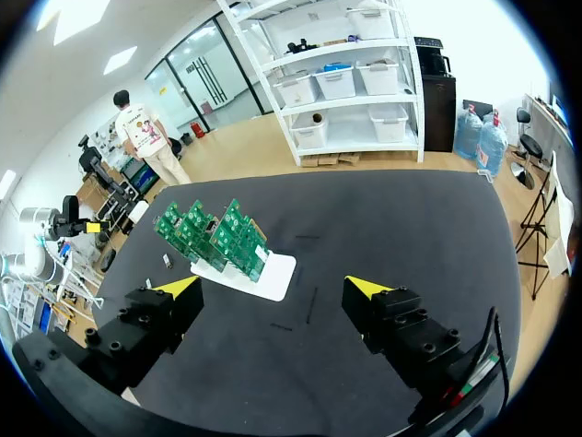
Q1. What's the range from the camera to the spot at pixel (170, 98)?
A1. 3.378m

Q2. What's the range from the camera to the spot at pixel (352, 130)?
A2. 1.578m

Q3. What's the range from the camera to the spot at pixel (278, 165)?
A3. 1.926m

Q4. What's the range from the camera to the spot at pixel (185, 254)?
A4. 0.321m

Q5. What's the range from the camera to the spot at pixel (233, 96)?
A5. 3.103m

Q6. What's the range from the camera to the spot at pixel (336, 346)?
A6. 0.210m

